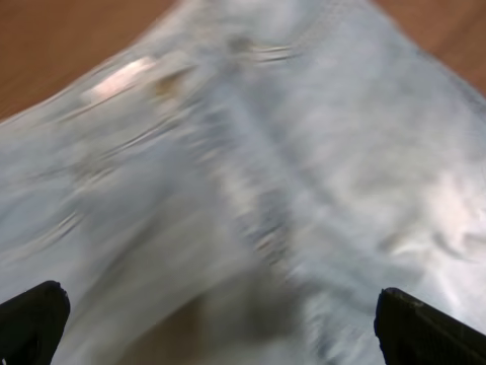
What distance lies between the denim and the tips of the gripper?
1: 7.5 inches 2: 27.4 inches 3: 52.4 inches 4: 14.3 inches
1
